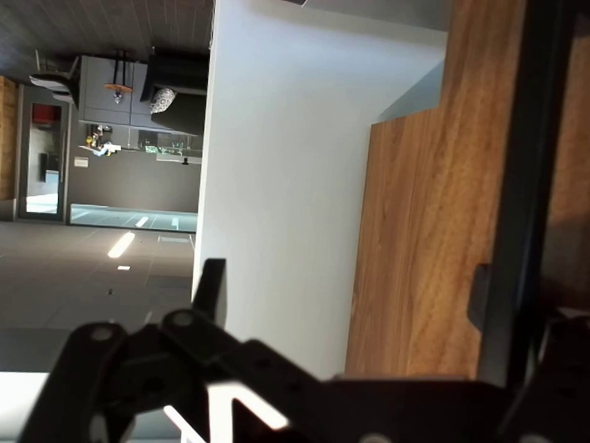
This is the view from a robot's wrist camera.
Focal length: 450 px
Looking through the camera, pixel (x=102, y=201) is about 708.1 centimetres away.
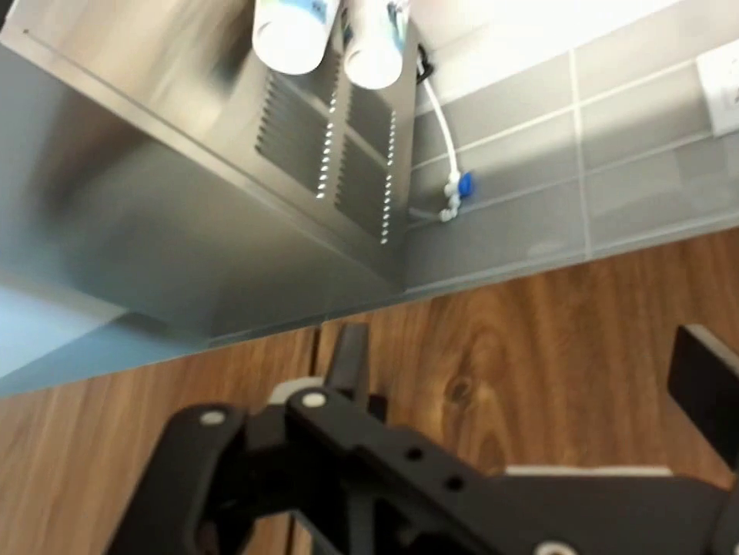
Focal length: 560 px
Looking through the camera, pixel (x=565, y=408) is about 23.5 centimetres away.
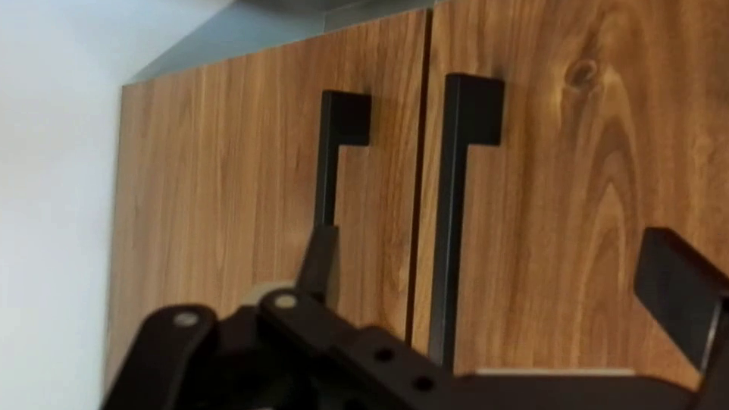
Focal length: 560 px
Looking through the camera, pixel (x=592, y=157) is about 24.6 centimetres away.
